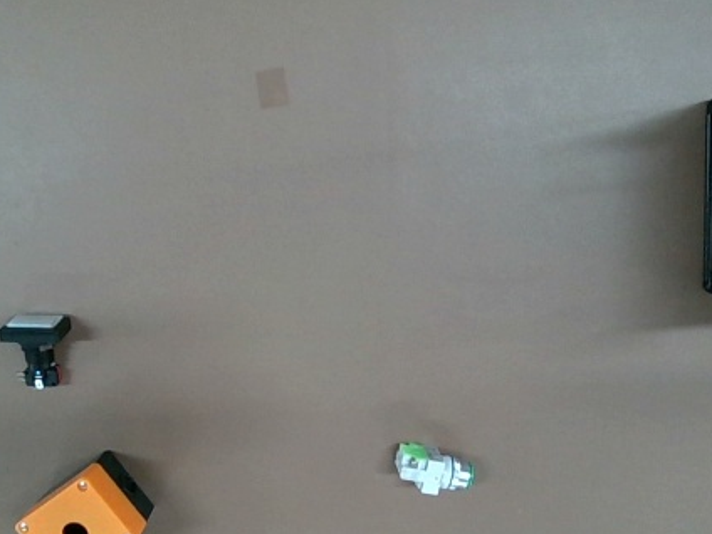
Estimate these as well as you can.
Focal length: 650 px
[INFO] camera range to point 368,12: 53.0 centimetres
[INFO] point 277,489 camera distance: 56.9 centimetres
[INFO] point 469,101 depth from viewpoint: 54.2 centimetres
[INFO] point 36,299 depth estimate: 53.8 centimetres
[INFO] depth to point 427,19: 53.3 centimetres
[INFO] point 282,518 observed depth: 57.2 centimetres
